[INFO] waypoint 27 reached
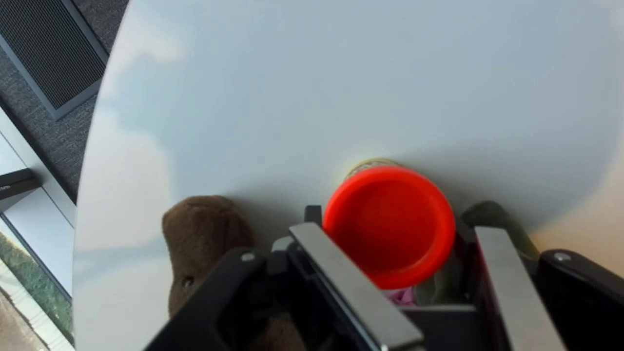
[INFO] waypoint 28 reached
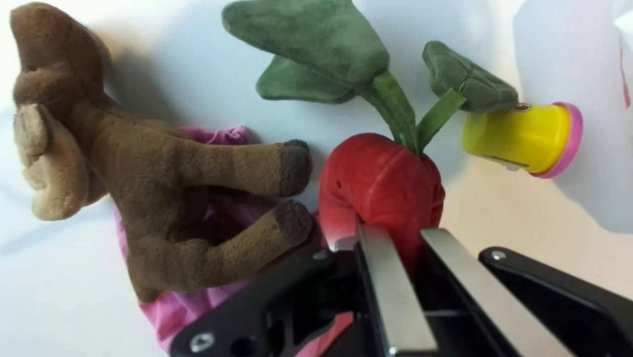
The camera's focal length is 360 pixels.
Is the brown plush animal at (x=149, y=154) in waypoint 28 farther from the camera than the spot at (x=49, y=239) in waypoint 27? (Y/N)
N
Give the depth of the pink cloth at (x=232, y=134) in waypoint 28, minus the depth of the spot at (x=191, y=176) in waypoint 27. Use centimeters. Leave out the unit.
5.1
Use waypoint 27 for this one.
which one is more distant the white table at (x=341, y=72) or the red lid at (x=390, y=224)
white table
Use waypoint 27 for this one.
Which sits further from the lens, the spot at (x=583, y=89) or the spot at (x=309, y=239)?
spot at (x=583, y=89)
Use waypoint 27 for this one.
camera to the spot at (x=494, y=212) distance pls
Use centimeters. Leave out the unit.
18.3
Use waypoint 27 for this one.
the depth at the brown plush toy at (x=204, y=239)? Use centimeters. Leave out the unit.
16.3
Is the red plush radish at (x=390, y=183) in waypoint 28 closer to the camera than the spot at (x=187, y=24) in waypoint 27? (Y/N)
Y
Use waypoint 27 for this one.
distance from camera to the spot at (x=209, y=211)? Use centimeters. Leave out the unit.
16.6
